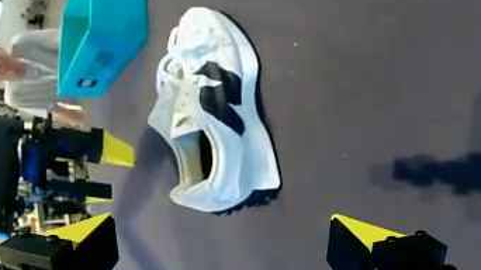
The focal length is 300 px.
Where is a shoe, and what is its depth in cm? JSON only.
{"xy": [206, 114], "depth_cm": 32.4}
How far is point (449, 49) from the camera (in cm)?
20.3
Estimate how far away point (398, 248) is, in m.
0.070
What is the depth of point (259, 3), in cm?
38.3
